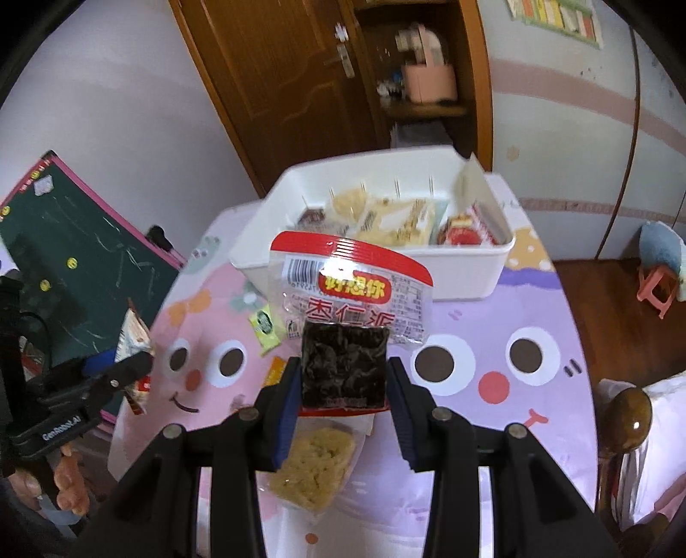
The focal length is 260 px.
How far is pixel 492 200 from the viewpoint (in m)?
0.251

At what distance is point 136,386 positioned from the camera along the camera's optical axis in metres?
0.145

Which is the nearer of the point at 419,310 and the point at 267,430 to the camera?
the point at 267,430

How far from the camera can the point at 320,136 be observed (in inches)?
51.21

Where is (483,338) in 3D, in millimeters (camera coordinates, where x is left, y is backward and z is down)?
(-147, -244, 44)

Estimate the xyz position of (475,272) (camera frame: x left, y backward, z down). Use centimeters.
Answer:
(-12.8, -23.2, -2.3)

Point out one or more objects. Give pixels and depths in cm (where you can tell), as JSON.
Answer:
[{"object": "orange packet", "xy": [277, 371]}, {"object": "cartoon tablecloth", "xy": [493, 356], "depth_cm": 22.8}, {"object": "green packet", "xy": [266, 326]}, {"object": "green chalkboard", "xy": [73, 253]}]

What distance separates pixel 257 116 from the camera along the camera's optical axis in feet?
3.953

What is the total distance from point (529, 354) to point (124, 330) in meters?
0.384

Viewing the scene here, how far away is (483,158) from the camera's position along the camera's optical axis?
69.2cm

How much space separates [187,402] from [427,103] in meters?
1.060

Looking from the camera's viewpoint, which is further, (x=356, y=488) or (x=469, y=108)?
(x=469, y=108)

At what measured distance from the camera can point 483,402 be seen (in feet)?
0.672

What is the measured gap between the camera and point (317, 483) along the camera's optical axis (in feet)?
0.583

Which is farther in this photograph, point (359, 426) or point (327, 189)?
point (327, 189)

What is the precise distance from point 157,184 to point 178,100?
1.658ft

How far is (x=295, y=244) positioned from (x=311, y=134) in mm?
1494

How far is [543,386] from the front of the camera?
0.625 feet
